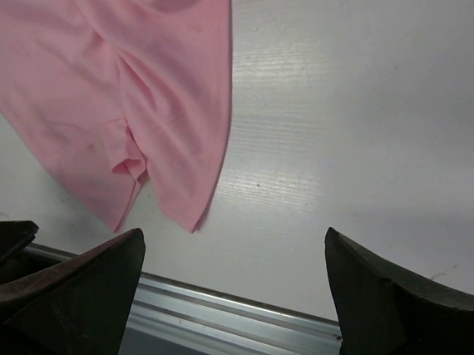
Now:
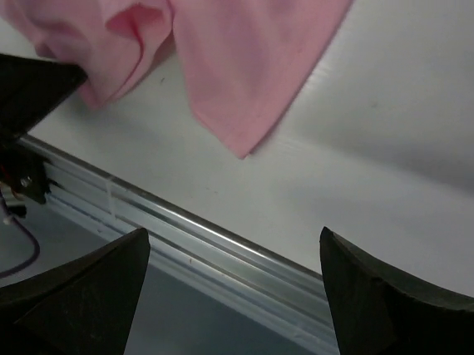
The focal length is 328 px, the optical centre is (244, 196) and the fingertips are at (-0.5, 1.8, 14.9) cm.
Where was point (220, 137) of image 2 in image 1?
[178, 222]
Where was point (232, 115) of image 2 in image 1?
[182, 208]
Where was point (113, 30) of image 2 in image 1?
[117, 172]
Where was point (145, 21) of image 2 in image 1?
[132, 165]
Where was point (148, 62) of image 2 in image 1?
[138, 186]
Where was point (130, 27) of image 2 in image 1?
[125, 169]
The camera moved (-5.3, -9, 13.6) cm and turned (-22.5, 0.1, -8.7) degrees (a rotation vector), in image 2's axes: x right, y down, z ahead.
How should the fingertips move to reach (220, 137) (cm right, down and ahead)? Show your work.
Same point in image 1: (178, 222)
Lens distortion: small
Corrected for the turn = (178, 222) rotated by (22.5, -0.1, 8.7) degrees = (181, 79)
Shift in y = 79 − 137 = -58 px
Pixels from centre = 79 − 196 = -117 px
Depth = (focal length × move down − pixels from centre × move ahead) / shift = (328 × (-9) − (-117) × 13.6) / (-58) = (-2952 − (-1591.2)) / (-58) = -1360.8 / (-58) = 23.5 cm
Right of the camera = (x − centre x) × depth / focal length = (220 − 244) × 23.5 / 328 = -1.7 cm
Down from the camera = (y − centre y) × depth / focal length = (137 − 196) × 23.5 / 328 = -4.2 cm
From the fingertips = (right, down, depth) − fingertips = (-1.7, -4.2, 23.5) − (-0.5, 1.8, 14.9) = (-1.2, -6.0, 8.6) cm
Would the fingertips close on that exact spot? no
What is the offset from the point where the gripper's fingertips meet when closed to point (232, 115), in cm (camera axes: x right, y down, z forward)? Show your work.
Same point in image 1: (182, 208)
Lens distortion: small
Corrected for the turn = (182, 208) rotated by (22.5, -0.1, 8.7) degrees = (186, 64)
Shift in y = 64 − 115 = -51 px
Pixels from centre = 64 − 196 = -132 px
Depth = (focal length × move down − pixels from centre × move ahead) / shift = (328 × (-9) − (-132) × 13.6) / (-51) = (-2952 − (-1795.2)) / (-51) = -1156.8 / (-51) = 22.7 cm
Right of the camera = (x − centre x) × depth / focal length = (232 − 244) × 22.7 / 328 = -0.8 cm
Down from the camera = (y − centre y) × depth / focal length = (115 − 196) × 22.7 / 328 = -5.6 cm
From the fingertips = (right, down, depth) − fingertips = (-0.8, -5.6, 22.7) − (-0.5, 1.8, 14.9) = (-0.3, -7.4, 7.8) cm
Would the fingertips close on that exact spot? no
